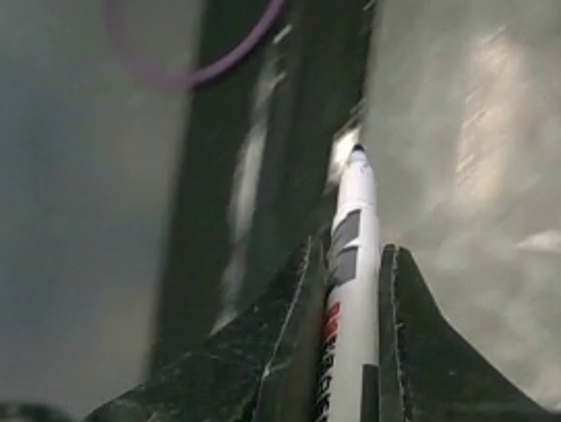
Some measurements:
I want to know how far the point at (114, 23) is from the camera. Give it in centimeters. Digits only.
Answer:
56.9
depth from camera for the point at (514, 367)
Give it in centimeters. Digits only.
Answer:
42.9
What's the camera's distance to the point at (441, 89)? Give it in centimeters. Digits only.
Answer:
46.4
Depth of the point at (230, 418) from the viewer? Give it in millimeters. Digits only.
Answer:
77
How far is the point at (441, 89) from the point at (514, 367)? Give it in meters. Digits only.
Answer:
0.161
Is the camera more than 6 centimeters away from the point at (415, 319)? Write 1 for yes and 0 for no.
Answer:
1
